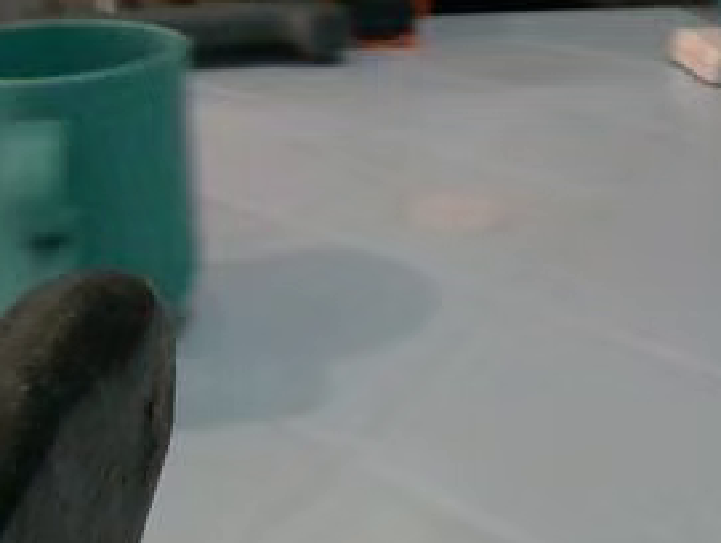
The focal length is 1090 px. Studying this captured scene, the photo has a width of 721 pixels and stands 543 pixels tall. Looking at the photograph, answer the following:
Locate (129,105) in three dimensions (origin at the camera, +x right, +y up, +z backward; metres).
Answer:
(-0.066, 0.048, -0.313)

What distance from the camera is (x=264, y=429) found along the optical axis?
0.32 m

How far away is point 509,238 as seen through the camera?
0.44 meters

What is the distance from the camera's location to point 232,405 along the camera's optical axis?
330mm

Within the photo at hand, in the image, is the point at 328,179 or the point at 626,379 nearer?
the point at 626,379

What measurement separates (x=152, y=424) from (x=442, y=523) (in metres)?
0.19

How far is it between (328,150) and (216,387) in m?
0.22

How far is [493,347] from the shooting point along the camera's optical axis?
35.9cm

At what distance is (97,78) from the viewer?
30.3 cm

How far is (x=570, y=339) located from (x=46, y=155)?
6.99 inches

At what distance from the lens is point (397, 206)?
0.47m

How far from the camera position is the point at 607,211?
1.512 feet

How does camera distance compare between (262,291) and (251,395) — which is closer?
(251,395)

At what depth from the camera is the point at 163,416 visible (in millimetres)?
103

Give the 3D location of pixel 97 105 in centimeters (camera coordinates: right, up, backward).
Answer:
(-7.3, 4.6, -30.6)

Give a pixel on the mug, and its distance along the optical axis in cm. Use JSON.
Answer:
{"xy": [65, 169], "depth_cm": 29.8}

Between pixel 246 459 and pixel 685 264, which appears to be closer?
pixel 246 459

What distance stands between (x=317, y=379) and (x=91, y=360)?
0.863 ft
